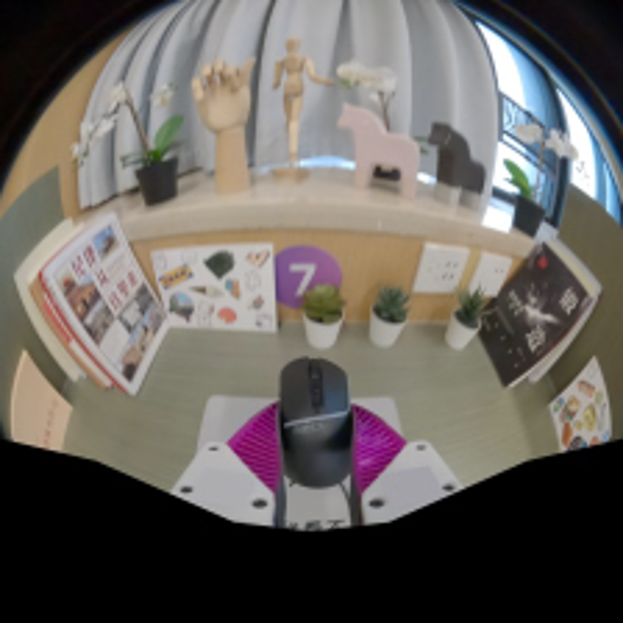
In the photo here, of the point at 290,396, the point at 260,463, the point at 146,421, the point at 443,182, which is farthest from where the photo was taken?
the point at 443,182

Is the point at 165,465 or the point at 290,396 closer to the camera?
the point at 290,396

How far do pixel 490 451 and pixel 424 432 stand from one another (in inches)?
4.83

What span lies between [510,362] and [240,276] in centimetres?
47.4

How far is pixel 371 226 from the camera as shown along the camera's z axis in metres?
0.31

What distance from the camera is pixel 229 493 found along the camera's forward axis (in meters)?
0.06

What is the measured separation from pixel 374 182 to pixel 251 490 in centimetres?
48.1

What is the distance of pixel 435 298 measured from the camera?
0.39 m

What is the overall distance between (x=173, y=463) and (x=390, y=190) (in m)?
0.52

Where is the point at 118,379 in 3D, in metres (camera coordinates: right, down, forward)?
(-0.284, 0.101, 0.258)

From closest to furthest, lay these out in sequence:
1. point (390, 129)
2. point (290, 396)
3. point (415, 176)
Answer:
point (290, 396), point (415, 176), point (390, 129)

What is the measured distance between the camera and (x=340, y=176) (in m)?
0.43

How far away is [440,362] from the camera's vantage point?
0.35 m

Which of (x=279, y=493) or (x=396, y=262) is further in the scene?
(x=396, y=262)

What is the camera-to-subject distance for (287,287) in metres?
0.37

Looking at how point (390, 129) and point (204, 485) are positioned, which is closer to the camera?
point (204, 485)

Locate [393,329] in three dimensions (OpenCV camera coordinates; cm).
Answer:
(12.0, 2.8, 34.4)

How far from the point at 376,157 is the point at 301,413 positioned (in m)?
0.36

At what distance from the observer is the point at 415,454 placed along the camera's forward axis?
0.278 ft

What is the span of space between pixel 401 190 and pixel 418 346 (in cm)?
25.6

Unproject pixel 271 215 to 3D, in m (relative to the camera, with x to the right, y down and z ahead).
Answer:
(-0.053, -0.124, 0.297)

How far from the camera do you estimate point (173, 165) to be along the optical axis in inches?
11.89

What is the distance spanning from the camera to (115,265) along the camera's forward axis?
0.27 meters
